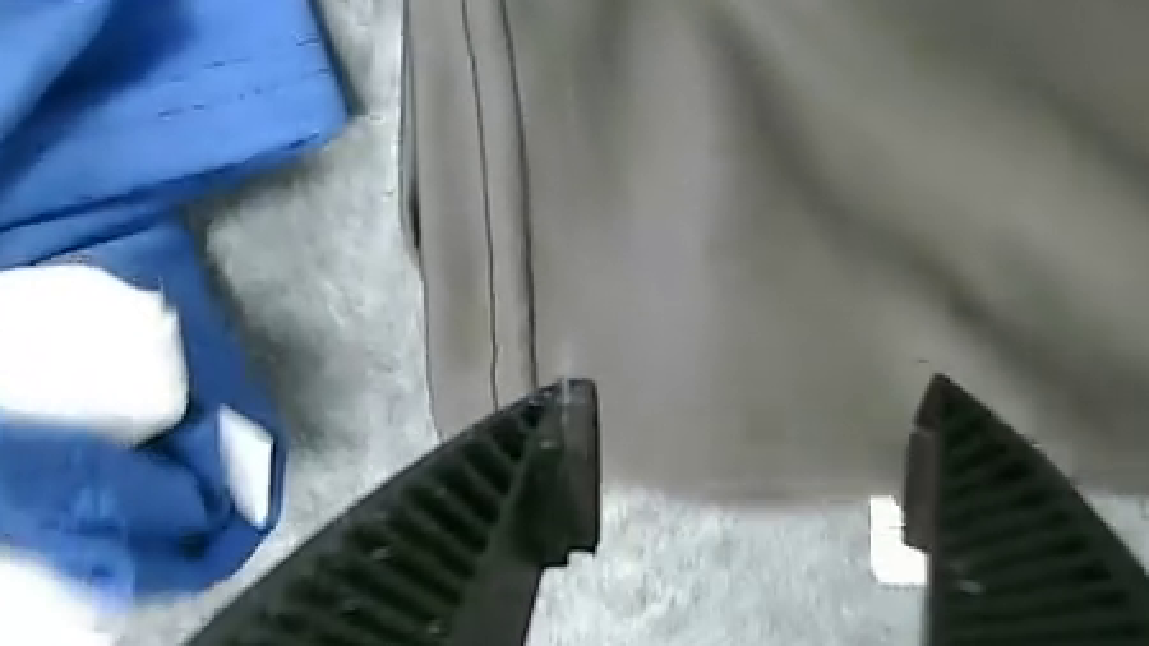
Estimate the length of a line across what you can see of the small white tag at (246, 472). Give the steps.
Real size ≈ 1.7 cm
Edge pixels: (246, 420), (246, 517)
Size in the image = 517 − 420 = 97 px
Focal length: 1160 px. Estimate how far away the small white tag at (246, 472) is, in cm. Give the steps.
Depth = focal length × real size / size in the image = 1160 × 1.7 / 97 = 20.3 cm
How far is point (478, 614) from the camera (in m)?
0.10
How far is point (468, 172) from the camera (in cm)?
20.5
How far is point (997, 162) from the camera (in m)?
0.20
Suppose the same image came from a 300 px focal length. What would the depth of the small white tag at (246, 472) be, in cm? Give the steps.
Depth = focal length × real size / size in the image = 300 × 1.7 / 97 = 5.3 cm
